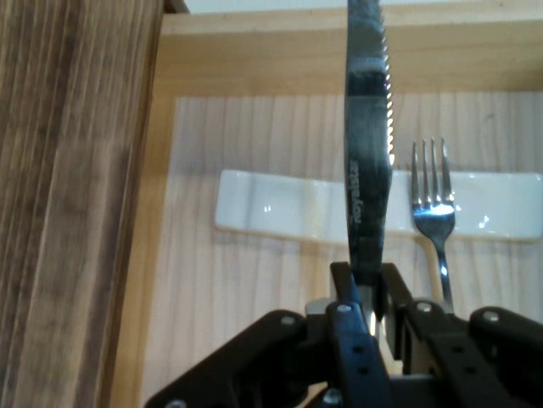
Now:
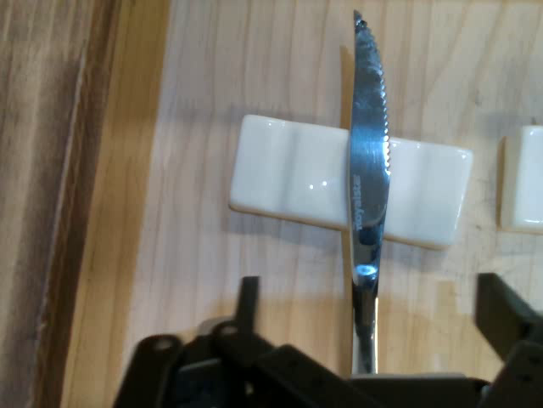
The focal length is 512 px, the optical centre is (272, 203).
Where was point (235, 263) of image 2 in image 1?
[219, 264]
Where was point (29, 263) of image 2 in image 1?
[105, 252]
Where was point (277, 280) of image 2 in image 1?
[246, 273]
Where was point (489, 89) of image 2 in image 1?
hidden
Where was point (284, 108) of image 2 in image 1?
[248, 164]
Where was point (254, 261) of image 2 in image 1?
[231, 262]
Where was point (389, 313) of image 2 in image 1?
[316, 290]
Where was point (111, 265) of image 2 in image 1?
[140, 269]
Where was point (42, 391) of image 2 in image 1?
[113, 318]
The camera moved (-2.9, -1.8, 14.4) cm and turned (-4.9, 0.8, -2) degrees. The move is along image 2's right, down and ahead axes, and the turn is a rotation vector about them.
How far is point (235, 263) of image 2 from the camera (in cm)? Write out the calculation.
Match in image 1: (219, 264)
Lens distortion: small
Corrected for the turn = (219, 264) rotated by (4.9, -0.8, 2) degrees = (211, 218)
Disparity in y = 218 − 263 = -45 px
Pixels from centre = 218 − 203 = 15 px
Depth = (focal length × move down − pixels from centre × move ahead) ÷ disparity = (512 × (-1.8) − 15 × 14.4) ÷ (-45) = (-921.6 − 216) ÷ (-45) = -1137.6 ÷ (-45) = 25.3 cm
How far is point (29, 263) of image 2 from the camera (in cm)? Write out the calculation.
Match in image 1: (105, 252)
Lens distortion: small
Corrected for the turn = (105, 252) rotated by (4.9, -0.8, 2) degrees = (97, 202)
Disparity in x = 97 − 29 = 68 px
Pixels from centre = 97 − 272 = -175 px
Depth = (focal length × move right − pixels from centre × move ahead) ÷ disparity = (512 × (-2.9) − (-175) × 14.4) ÷ 68 = (-1484.8 − (-2520)) ÷ 68 = 1035.2 ÷ 68 = 15.2 cm
